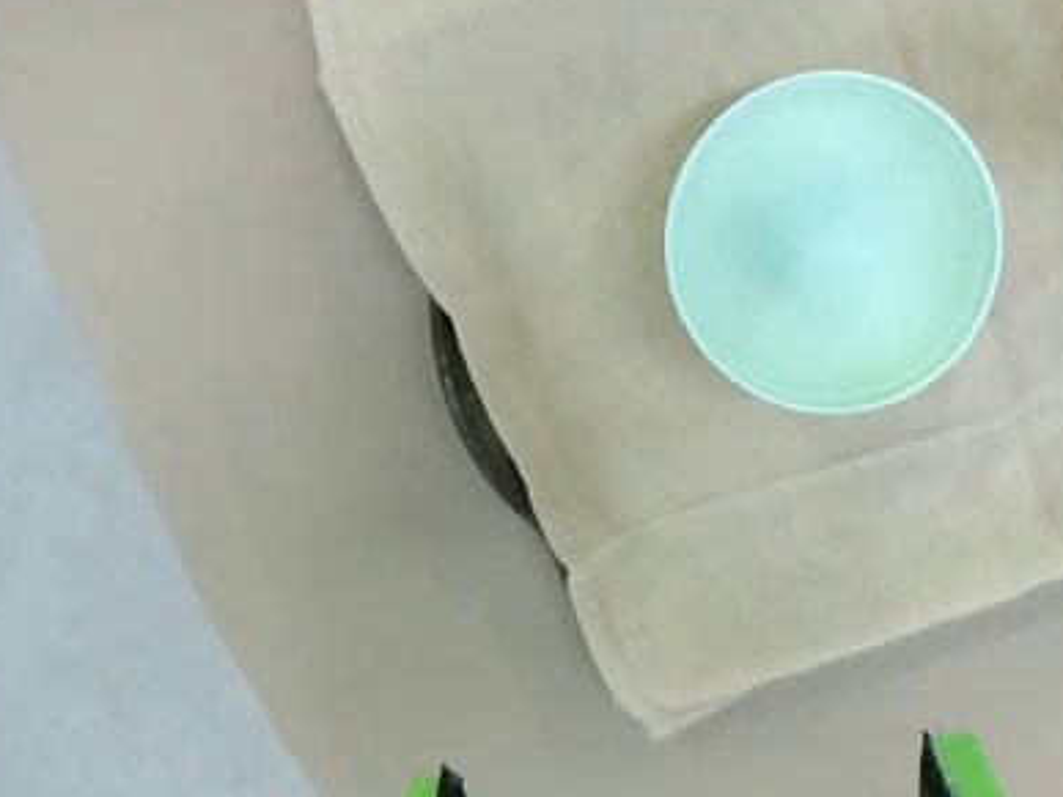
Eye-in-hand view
narrower than 6 cm, the green bowl?
Nope.
Need depth of the green bowl from the camera. Use cm. Digits only.
35.7
